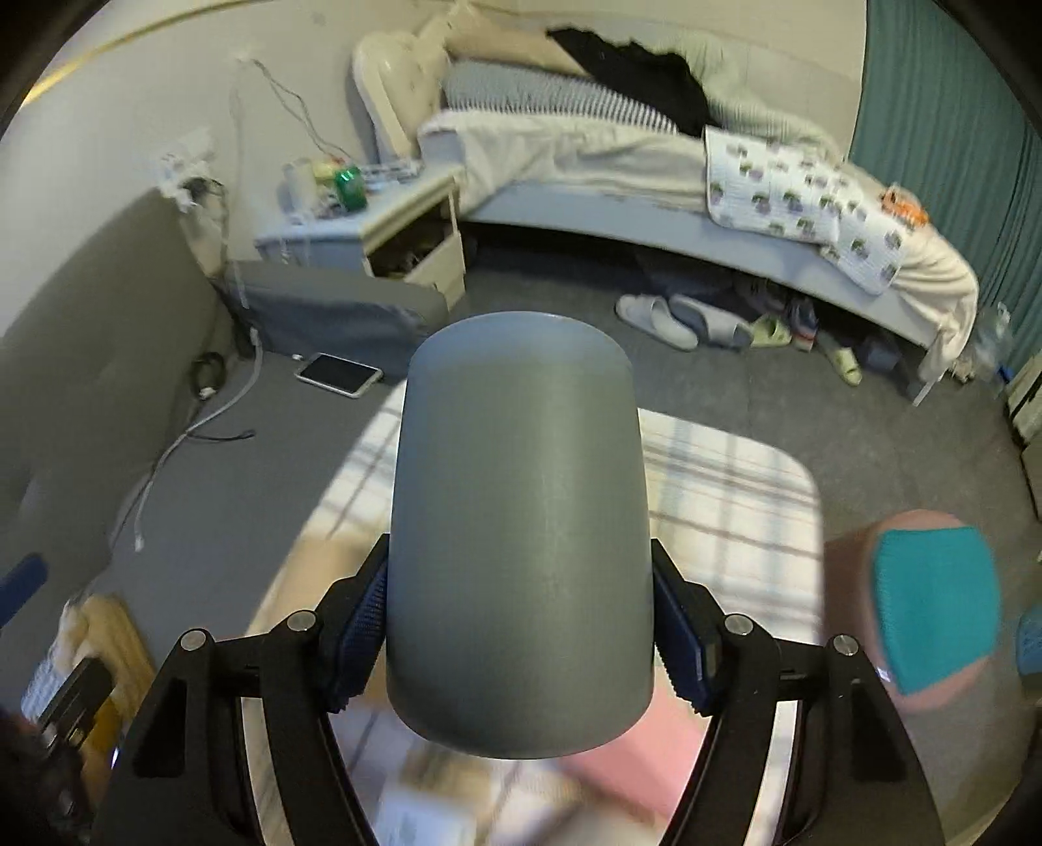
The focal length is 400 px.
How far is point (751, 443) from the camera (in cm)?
31.4
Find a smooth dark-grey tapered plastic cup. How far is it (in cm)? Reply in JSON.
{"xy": [519, 574], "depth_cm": 7.8}
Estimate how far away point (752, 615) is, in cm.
22.7
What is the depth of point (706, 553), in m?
0.26
